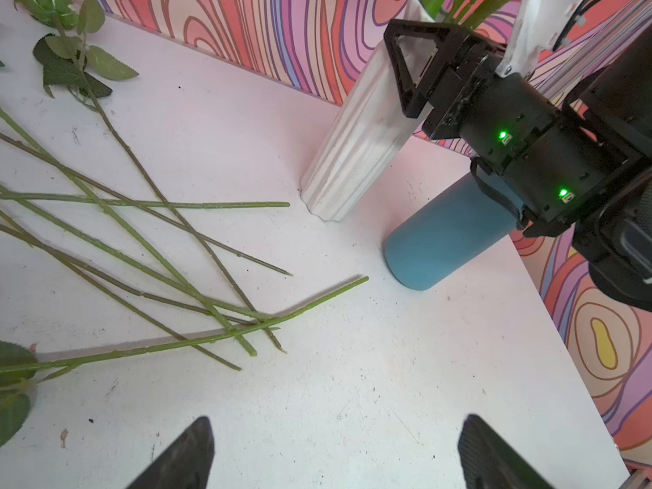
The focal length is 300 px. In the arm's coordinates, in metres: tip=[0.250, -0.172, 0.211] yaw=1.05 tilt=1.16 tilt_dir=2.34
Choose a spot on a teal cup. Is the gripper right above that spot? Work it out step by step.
Teal cup: at (440, 238)
Spot straight below the gripper: (203, 466)
Offset right in the image ≈ 0.212 m
Offset up in the image ≈ 0.230 m
Image right, in the arm's axes = (cos(yaw), sin(yaw)) = (cos(1.05), sin(1.05)) = (0.498, 0.867)
Image up, in the arm's axes = (-sin(yaw), cos(yaw)) = (-0.867, 0.498)
Move = offset right · image right + offset up · image up = 0.212 · (0.498, 0.867) + 0.230 · (-0.867, 0.498) = (-0.094, 0.298) m
Target = tip + move = (0.250, -0.172) + (-0.094, 0.298) = (0.156, 0.126) m
Length of the move = √((-0.094)² + 0.298²) = 0.312 m
Lined up (within 0.02 m)? 0.312 ≥ 0.02, so no
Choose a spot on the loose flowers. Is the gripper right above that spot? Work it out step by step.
Loose flowers: at (138, 260)
Spot straight below the gripper: (203, 466)
Offset right in the image ≈ -0.093 m
Offset up in the image ≈ 0.147 m
Image right, in the arm's axes = (cos(yaw), sin(yaw)) = (cos(1.05), sin(1.05)) = (0.498, 0.867)
Image up, in the arm's axes = (-sin(yaw), cos(yaw)) = (-0.867, 0.498)
Move = offset right · image right + offset up · image up = -0.093 · (0.498, 0.867) + 0.147 · (-0.867, 0.498) = (-0.174, -0.007) m
Target = tip + move = (0.250, -0.172) + (-0.174, -0.007) = (0.076, -0.179) m
Length of the move = √((-0.174)² + (-0.007)²) = 0.174 m
Lined up (within 0.02 m)? 0.174 ≥ 0.02, so no
